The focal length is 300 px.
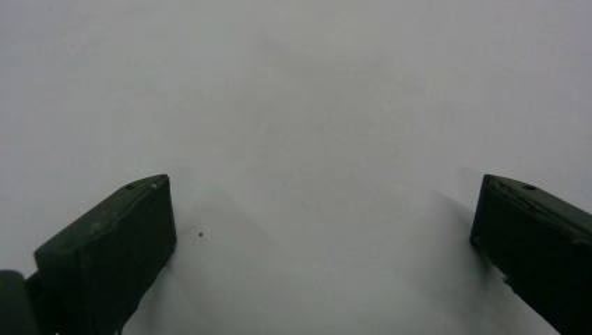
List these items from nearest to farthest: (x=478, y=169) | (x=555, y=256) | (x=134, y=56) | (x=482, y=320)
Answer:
(x=555, y=256) < (x=482, y=320) < (x=478, y=169) < (x=134, y=56)

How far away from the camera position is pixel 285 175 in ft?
0.347

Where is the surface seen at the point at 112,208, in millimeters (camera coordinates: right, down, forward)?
(-40, 9, 65)

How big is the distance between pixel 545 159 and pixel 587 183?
1.4 centimetres

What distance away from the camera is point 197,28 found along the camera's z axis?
13.8 cm

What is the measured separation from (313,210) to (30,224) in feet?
0.305

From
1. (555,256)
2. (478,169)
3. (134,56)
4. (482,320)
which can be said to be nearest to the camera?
(555,256)

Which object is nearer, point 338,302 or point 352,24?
point 338,302

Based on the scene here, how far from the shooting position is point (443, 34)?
135 millimetres

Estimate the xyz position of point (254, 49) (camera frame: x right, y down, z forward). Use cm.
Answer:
(-1.8, -5.1, 13.1)

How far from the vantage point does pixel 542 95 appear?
0.392ft

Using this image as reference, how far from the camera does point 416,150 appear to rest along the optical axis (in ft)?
0.359

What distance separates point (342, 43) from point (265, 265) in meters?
0.098

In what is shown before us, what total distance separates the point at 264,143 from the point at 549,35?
0.444ft

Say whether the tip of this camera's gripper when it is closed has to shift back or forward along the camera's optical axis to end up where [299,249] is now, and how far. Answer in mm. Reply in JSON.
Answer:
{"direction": "back", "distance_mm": 18}

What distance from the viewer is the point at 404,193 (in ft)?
0.336

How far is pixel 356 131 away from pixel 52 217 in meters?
0.108

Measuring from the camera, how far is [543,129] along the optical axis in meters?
0.113

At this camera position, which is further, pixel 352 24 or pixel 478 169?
pixel 352 24

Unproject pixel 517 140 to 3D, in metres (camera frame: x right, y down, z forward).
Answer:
(0.082, -0.010, 0.111)

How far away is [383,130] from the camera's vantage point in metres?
0.113

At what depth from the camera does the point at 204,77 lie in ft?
0.410

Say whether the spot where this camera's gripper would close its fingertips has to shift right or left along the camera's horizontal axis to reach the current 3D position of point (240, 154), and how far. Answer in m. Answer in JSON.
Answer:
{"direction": "left", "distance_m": 0.028}

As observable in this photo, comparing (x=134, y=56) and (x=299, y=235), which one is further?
(x=134, y=56)

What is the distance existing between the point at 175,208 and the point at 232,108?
44 mm

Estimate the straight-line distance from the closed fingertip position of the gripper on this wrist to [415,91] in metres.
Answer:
0.054

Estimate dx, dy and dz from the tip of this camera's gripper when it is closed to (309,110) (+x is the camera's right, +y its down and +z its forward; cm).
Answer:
(-0.4, -2.8, 0.5)
